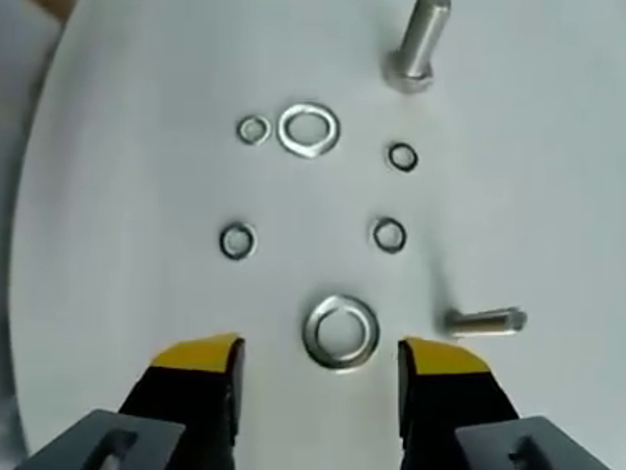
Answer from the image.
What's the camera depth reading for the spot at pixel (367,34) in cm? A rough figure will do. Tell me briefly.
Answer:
21 cm from the camera.
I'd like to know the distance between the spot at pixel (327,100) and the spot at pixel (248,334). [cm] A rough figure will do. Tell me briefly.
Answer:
It's about 13 cm.
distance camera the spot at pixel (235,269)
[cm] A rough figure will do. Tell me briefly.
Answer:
The depth is 17 cm.
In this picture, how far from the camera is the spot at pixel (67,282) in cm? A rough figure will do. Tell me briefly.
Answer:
The camera is 16 cm from the spot at pixel (67,282).
